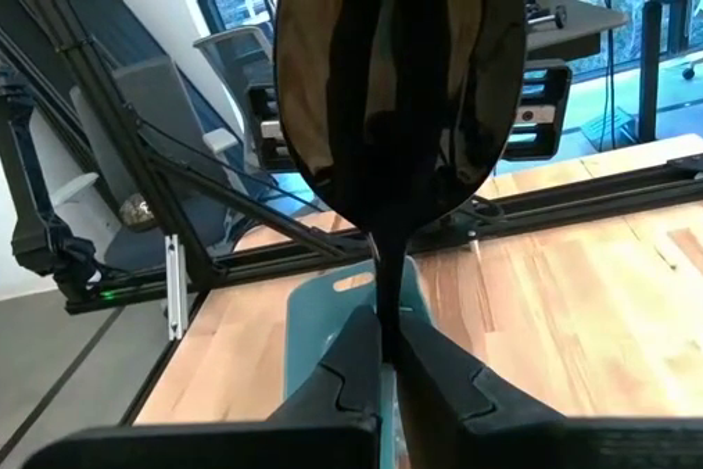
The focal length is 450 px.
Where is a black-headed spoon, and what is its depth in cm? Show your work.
Pixel: (402, 96)
Edge pixels: (294, 163), (495, 163)
Size in pixels = 495 - 294 = 201 px
Actual size ≈ 4.1 cm
Distance = focal length * actual size / size in pixels = 450 * 4.1 / 201 = 9.2 cm
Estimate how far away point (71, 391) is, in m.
2.007
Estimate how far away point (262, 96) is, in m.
0.265
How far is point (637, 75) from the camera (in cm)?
268.3
